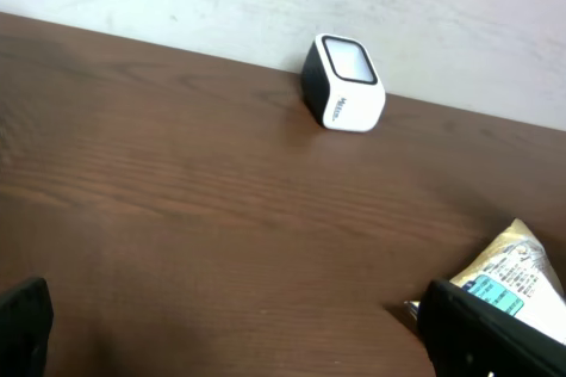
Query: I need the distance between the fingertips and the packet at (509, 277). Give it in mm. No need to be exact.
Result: I estimate 315mm.
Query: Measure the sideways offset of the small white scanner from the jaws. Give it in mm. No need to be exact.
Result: Maybe 136mm to the right.
